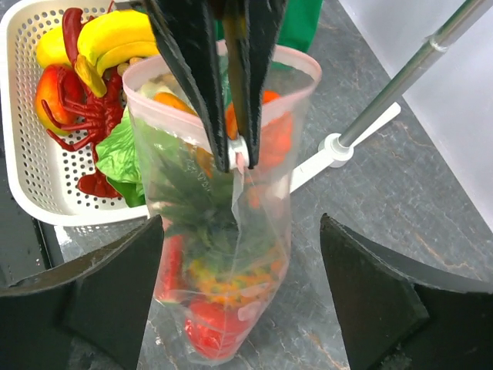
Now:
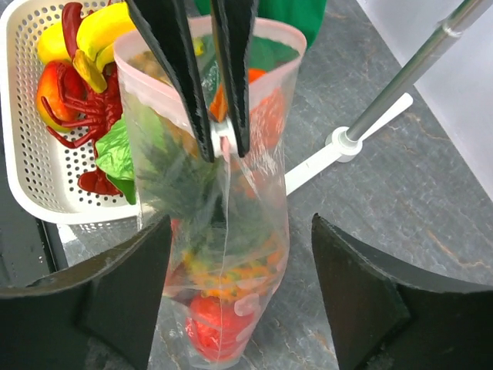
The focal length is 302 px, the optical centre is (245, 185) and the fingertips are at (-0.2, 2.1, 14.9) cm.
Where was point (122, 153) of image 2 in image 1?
[123, 156]
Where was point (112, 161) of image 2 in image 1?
[113, 164]
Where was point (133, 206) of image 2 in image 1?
[132, 209]
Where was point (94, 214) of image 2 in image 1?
[92, 217]
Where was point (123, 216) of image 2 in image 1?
[121, 219]
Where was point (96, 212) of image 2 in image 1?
[94, 214]
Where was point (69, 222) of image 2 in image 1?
[67, 224]
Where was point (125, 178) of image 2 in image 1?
[126, 181]
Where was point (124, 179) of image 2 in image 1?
[124, 182]
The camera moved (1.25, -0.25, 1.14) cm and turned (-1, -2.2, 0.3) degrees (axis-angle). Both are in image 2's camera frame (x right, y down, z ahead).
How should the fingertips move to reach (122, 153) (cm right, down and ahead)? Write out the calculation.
In image 1: (123, 156)
Lens distortion: small
With the camera's turn undone = (123, 156) rotated by (1, 2.2, -0.3) degrees = (136, 152)
Parallax in x = 136 - 122 = 14 px
Pixels from centre = 136 - 245 = -109 px
Depth = (focal length * move right - pixels from centre * move ahead) / parallax = (302 * 1.25 - (-109) * 1.14) / 14 = (377.5 - (-124.26)) / 14 = 501.76 / 14 = 35.8 cm
Right of the camera = (x - centre x) * depth / focal length = (122 - 245) * 35.8 / 302 = -14.6 cm
Down from the camera = (y - centre y) * depth / focal length = (153 - 185) * 35.8 / 302 = -3.8 cm
Offset = (right, down, depth) - fingertips = (-14.6, -3.8, 35.8) - (-0.2, 2.1, 14.9) = (-14.4, -5.9, 20.9) cm
Would the fingertips close on that exact spot? no
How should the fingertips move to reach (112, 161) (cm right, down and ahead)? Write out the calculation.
In image 1: (113, 164)
Lens distortion: small
With the camera's turn undone = (113, 164) rotated by (1, 2.2, -0.3) degrees = (126, 160)
Parallax in x = 126 - 112 = 14 px
Pixels from centre = 126 - 245 = -119 px
Depth = (focal length * move right - pixels from centre * move ahead) / parallax = (302 * 1.25 - (-119) * 1.14) / 14 = (377.5 - (-135.66)) / 14 = 513.16 / 14 = 36.7 cm
Right of the camera = (x - centre x) * depth / focal length = (112 - 245) * 36.7 / 302 = -16.2 cm
Down from the camera = (y - centre y) * depth / focal length = (161 - 185) * 36.7 / 302 = -2.9 cm
Offset = (right, down, depth) - fingertips = (-16.2, -2.9, 36.7) - (-0.2, 2.1, 14.9) = (-16.0, -5.0, 21.8) cm
Would the fingertips close on that exact spot? no
